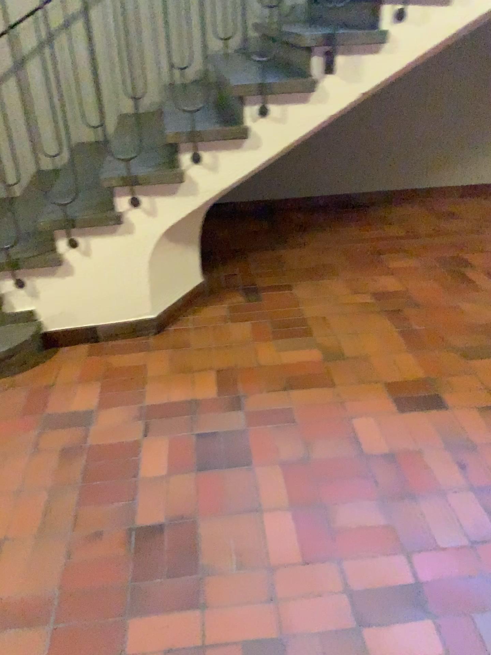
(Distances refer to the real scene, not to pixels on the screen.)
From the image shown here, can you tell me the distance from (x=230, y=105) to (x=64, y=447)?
1659mm

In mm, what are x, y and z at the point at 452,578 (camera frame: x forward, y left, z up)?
(1542, -592, -733)

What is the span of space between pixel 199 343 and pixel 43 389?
0.75 m

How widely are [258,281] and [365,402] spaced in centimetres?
123

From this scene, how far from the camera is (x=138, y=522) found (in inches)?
68.7

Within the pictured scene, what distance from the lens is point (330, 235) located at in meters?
3.83

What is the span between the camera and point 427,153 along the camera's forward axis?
4.26 meters

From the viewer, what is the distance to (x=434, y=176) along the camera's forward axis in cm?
437

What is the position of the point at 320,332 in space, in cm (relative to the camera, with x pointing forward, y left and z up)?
(270, -37, -6)

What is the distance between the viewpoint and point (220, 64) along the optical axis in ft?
9.21

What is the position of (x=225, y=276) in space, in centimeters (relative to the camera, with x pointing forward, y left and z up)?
(331, 12, 27)

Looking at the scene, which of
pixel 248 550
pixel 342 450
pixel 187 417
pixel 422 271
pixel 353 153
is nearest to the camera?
pixel 248 550

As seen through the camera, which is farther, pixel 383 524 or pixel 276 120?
pixel 276 120

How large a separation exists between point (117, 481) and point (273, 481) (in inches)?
21.5

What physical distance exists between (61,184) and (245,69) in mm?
1163

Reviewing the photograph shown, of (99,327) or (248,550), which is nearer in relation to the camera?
(248,550)

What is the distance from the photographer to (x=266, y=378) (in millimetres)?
2393

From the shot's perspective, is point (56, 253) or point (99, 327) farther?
point (99, 327)

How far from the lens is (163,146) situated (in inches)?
94.1

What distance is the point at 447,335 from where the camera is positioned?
104 inches

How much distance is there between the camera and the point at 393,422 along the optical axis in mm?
2113

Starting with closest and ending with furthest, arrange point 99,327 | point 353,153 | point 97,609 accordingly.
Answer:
1. point 97,609
2. point 99,327
3. point 353,153

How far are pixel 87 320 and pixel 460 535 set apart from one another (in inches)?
74.2
